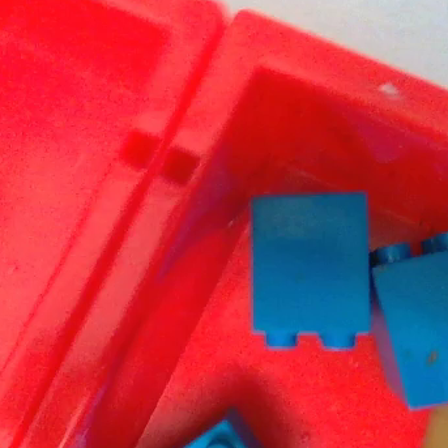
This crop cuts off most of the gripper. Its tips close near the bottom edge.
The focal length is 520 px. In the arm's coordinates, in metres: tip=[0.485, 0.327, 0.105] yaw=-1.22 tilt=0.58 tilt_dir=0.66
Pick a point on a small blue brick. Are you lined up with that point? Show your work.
Small blue brick: pixel (447, 328)
Where the gripper would land: (242, 367)
Offset right in the image ≈ 0.056 m
Offset up in the image ≈ 0.016 m
Image right, in the arm's axes = (cos(yaw), sin(yaw)) = (cos(-1.22), sin(-1.22)) = (0.344, -0.939)
Image up, in the arm's axes = (-sin(yaw), cos(yaw)) = (0.939, 0.344)
Move = offset right · image right + offset up · image up = 0.056 · (0.344, -0.939) + 0.016 · (0.939, 0.344) = (0.034, -0.047) m
New position = tip + move = (0.485, 0.327) + (0.034, -0.047) = (0.519, 0.280) m
Length of the move = √(0.034² + (-0.047)²) = 0.058 m
Lined up (within 0.02 m)? 0.058 ≥ 0.02, so no
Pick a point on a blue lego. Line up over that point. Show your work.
Blue lego: pixel (311, 285)
Where the gripper would land: (242, 367)
Offset right in the image ≈ 0.022 m
Offset up in the image ≈ 0.027 m
Image right, in the arm's axes = (cos(yaw), sin(yaw)) = (cos(-1.22), sin(-1.22)) = (0.344, -0.939)
Image up, in the arm's axes = (-sin(yaw), cos(yaw)) = (0.939, 0.344)
Move = offset right · image right + offset up · image up = 0.022 · (0.344, -0.939) + 0.027 · (0.939, 0.344) = (0.033, -0.011) m
New position = tip + move = (0.485, 0.327) + (0.033, -0.011) = (0.518, 0.316) m
Length of the move = √(0.033² + (-0.011)²) = 0.035 m
Lined up before moving (within 0.02 m)? 0.035 ≥ 0.02, so no
